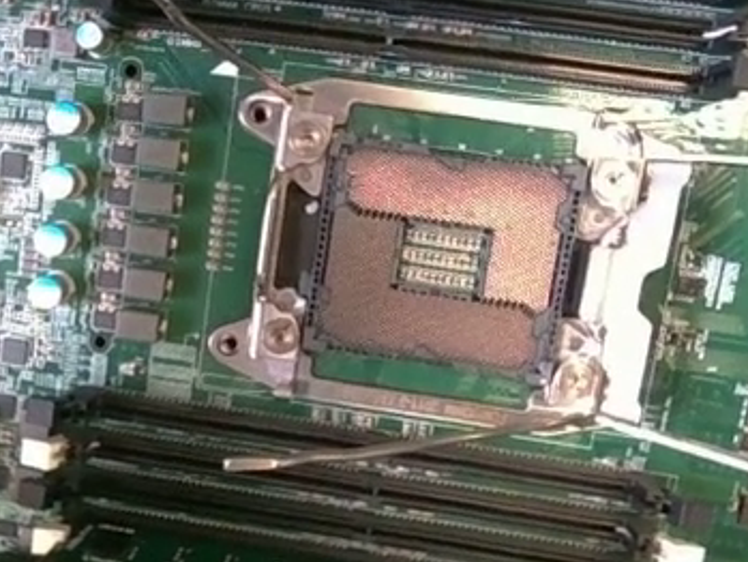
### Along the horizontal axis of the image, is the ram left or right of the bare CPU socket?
left

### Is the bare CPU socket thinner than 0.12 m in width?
yep

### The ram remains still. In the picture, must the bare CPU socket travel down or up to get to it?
down

